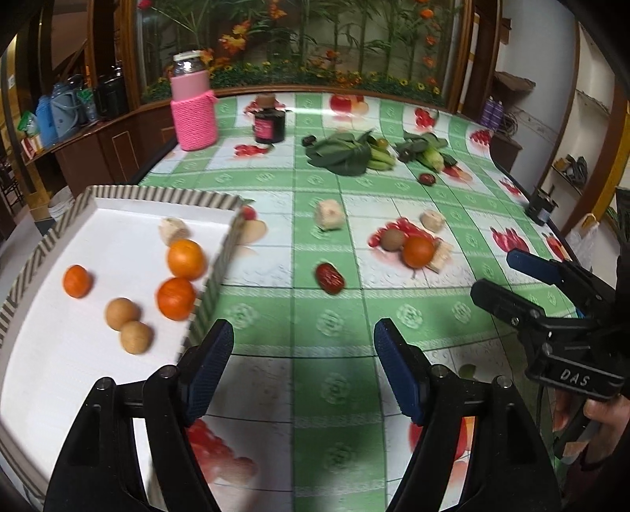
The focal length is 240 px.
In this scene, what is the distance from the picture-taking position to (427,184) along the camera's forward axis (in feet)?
1.058

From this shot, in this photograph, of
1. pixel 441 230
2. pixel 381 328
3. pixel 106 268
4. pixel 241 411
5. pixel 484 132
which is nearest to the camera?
pixel 381 328

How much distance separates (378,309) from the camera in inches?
7.31

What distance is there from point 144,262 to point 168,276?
0.035 meters

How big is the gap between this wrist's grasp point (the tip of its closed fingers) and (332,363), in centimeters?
4.8

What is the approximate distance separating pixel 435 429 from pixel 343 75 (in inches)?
52.87

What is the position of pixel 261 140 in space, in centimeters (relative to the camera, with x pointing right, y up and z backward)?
(-7.4, 20.7, -38.8)

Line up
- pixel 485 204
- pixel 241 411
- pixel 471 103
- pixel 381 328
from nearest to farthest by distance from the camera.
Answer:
pixel 381 328
pixel 241 411
pixel 485 204
pixel 471 103

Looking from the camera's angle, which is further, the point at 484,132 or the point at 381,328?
the point at 484,132

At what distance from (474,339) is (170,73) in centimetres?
147.8

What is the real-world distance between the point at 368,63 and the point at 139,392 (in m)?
1.443

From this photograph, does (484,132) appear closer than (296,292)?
No

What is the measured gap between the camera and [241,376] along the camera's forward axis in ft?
0.471

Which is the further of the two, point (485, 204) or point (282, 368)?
point (485, 204)

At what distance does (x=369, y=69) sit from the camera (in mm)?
960

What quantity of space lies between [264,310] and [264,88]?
112.1cm

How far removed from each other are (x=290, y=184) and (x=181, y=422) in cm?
28.5

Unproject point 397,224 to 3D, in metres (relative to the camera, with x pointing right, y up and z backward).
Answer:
(0.105, 0.038, -0.256)

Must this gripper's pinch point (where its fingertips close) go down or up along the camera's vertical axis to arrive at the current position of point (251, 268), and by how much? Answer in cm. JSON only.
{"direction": "up", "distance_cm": 2.6}

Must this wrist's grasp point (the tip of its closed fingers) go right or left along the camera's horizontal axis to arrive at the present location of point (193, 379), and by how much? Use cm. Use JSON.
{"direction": "left", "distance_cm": 3.7}

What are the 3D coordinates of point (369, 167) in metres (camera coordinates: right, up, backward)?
(0.100, 0.137, -0.339)

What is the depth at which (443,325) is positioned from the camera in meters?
0.175

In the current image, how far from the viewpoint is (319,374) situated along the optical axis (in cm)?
14.8

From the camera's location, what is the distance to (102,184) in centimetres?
98.4

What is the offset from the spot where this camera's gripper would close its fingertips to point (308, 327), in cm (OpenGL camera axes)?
(0.4, -1.6, -4.2)

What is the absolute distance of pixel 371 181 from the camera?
317 mm

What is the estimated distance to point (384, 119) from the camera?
0.472m
